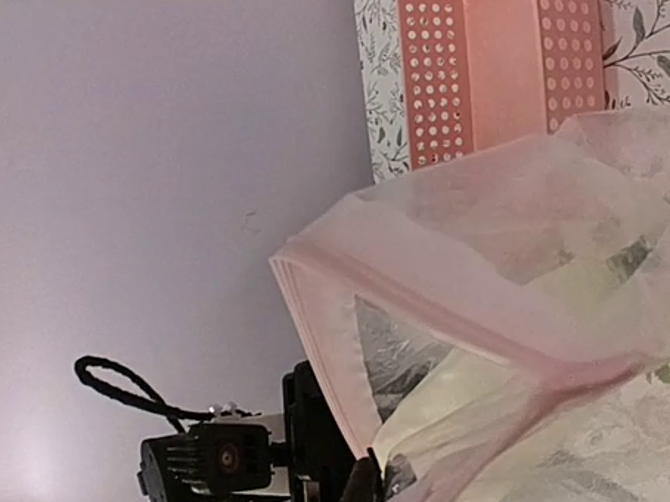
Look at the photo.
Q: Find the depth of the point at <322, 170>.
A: Approx. 84.8 centimeters
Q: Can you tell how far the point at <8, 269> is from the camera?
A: Approx. 69.3 centimeters
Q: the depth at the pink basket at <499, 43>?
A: Approx. 45.6 centimeters
